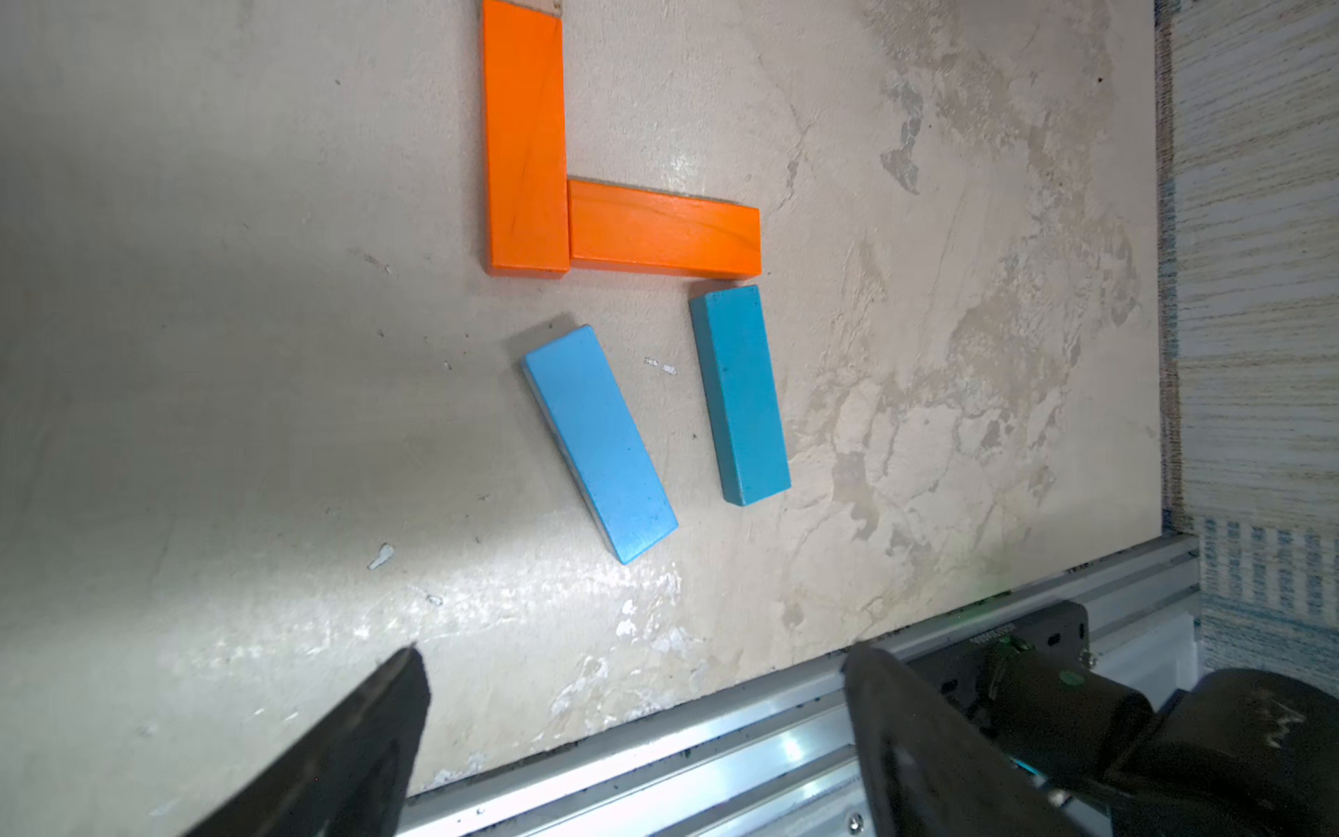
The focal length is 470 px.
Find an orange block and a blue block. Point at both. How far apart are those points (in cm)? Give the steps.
Orange block: at (639, 231), depth ≈ 18.3 cm
Blue block: at (569, 373), depth ≈ 17.2 cm
Gap across the image ≈ 5.9 cm
Depth gap = 18.3 - 17.2 = 1.1 cm
Distance = √(gap across the image² + depth gap²) = √(5.9² + 1.1²) = 6.0 cm
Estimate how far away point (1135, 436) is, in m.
0.376
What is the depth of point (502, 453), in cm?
17.5
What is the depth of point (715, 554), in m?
0.214
